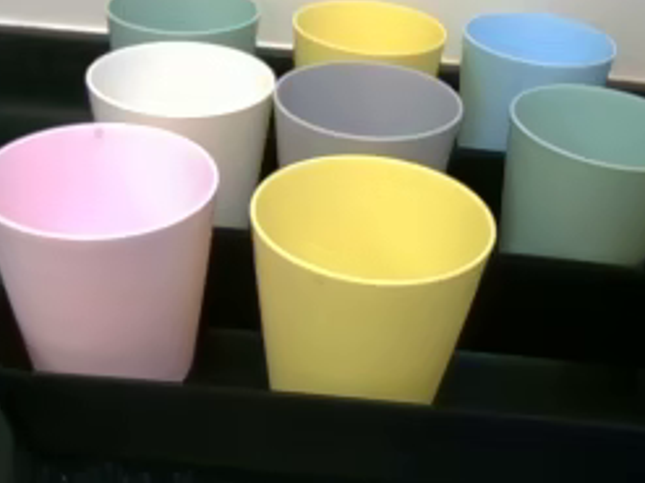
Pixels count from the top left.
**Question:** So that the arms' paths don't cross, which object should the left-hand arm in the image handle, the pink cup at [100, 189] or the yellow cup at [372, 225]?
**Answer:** The pink cup

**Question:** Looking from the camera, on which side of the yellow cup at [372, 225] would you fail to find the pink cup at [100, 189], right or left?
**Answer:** Right

